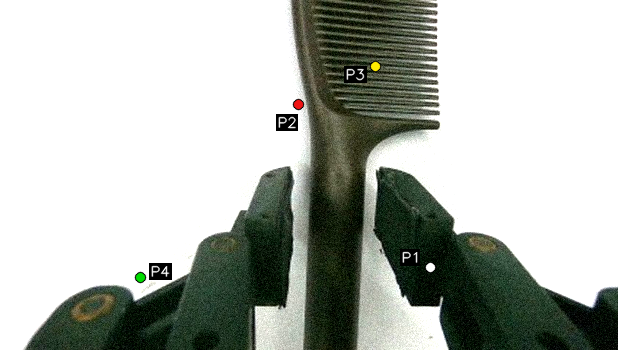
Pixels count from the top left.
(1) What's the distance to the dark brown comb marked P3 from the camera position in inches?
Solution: 3.6
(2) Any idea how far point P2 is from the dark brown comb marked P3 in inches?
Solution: 1.3
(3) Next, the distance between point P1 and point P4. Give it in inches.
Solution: 4.0
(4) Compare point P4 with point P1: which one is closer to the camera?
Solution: point P1
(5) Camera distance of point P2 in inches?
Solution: 4.5
